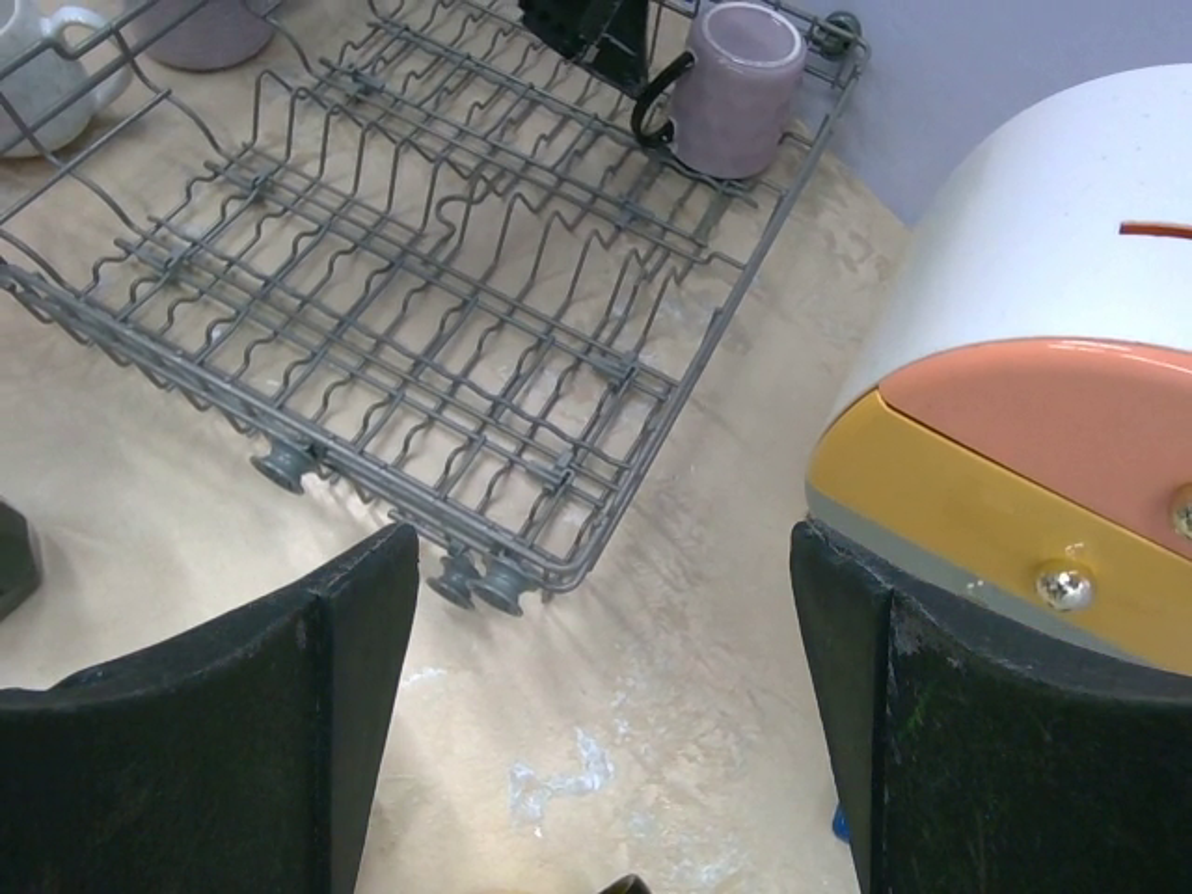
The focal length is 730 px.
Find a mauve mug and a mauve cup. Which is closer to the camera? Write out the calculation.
Mauve mug: at (738, 69), depth ≈ 47.3 cm
Mauve cup: at (216, 38), depth ≈ 53.5 cm
Compare the depths: 47.3 < 53.5
Closer to the camera: mauve mug
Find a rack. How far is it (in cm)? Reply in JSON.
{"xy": [440, 287], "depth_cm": 49.4}
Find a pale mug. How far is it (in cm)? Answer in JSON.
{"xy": [43, 79], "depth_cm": 46.1}
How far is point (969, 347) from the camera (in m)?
0.254
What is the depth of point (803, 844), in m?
0.377
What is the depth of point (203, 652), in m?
0.083
